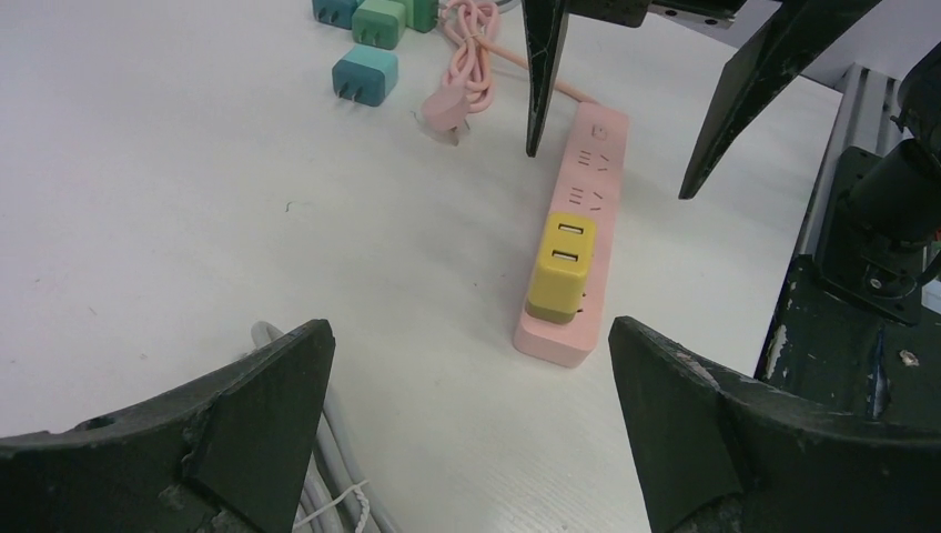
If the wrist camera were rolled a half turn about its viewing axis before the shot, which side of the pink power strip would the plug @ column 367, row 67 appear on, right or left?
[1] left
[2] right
2
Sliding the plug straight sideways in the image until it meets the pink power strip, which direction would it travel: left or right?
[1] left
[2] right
2
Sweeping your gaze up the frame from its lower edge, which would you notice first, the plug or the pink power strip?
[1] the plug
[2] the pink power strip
2
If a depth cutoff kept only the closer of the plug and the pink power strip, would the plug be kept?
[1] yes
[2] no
2
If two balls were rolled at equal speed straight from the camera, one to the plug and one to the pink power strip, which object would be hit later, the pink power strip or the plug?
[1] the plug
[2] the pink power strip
1
